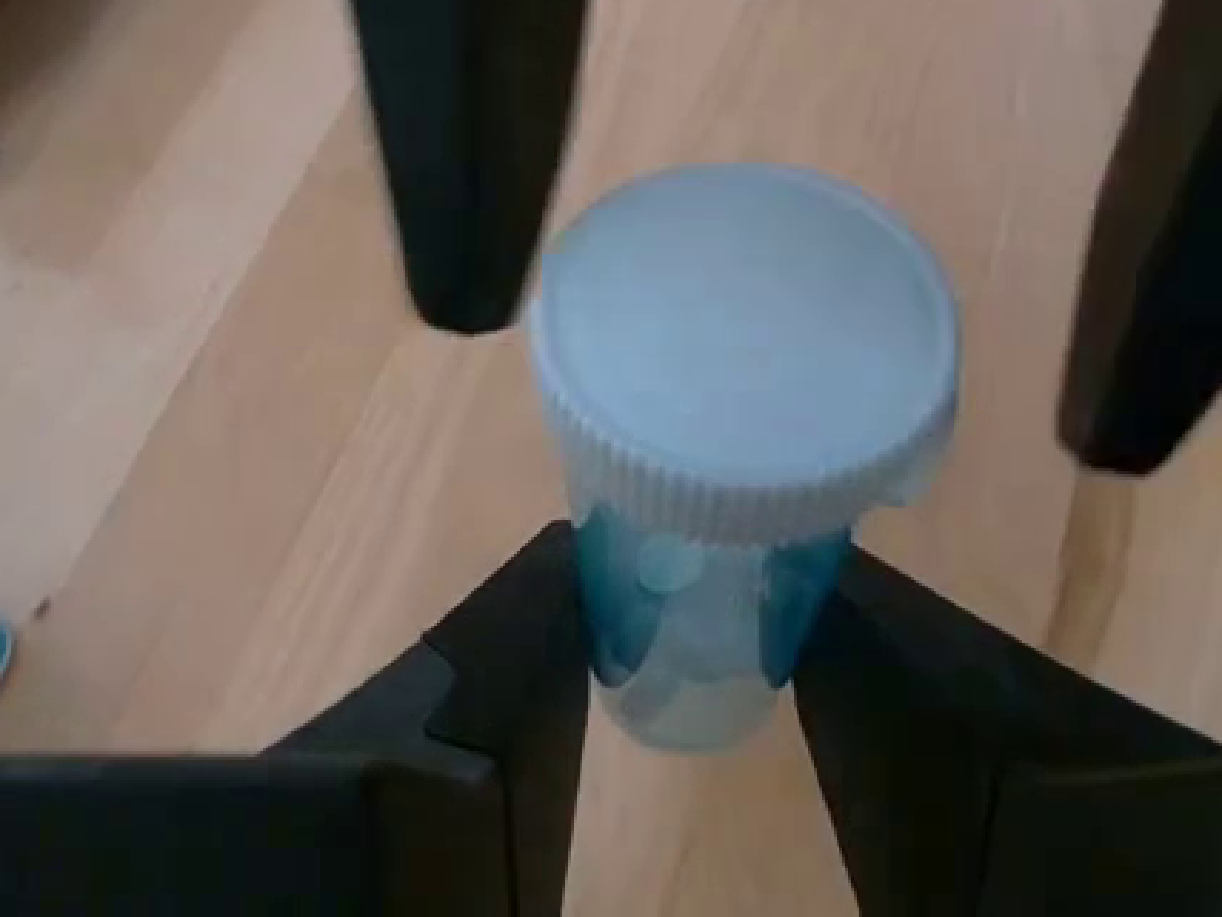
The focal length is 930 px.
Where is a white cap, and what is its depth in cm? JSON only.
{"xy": [743, 312], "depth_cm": 5.5}
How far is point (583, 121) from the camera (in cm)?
22.5
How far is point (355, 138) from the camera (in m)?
0.236
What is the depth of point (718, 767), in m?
0.157
